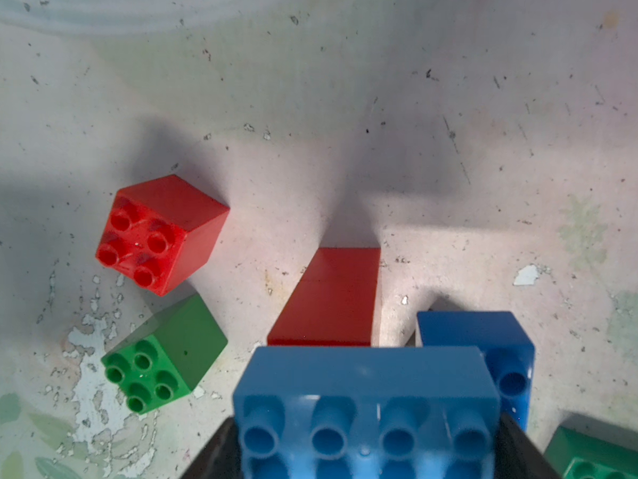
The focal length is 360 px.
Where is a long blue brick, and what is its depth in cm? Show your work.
Location: (366, 426)
Endpoints: (240, 431), (495, 431)
Span in pixels = 495 - 240 = 255 px
Real span: about 5.3 cm
Distance = focal length * real span / span in pixels = 360 * 5.3 / 255 = 7.5 cm
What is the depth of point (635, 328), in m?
0.179
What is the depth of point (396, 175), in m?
0.171
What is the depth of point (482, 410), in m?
0.075
